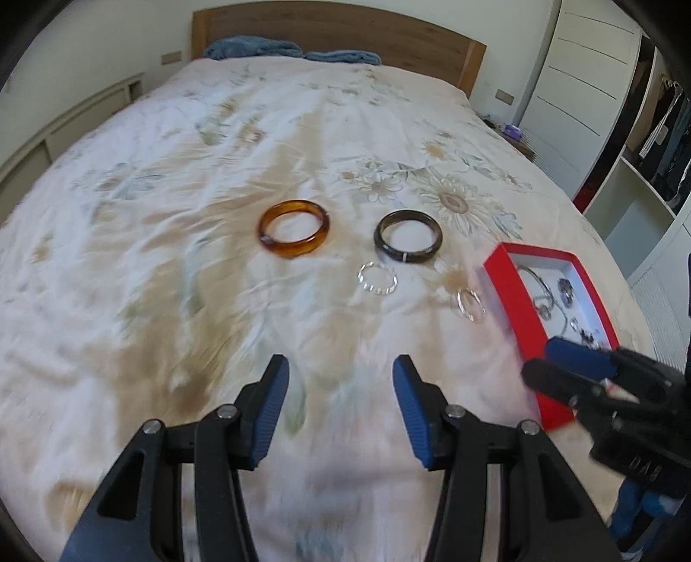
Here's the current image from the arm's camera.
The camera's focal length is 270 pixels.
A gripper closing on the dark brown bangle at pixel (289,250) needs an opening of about 8 cm.
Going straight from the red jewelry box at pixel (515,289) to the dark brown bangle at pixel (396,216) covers 16 cm.
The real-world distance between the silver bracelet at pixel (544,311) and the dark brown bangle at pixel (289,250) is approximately 31 cm.
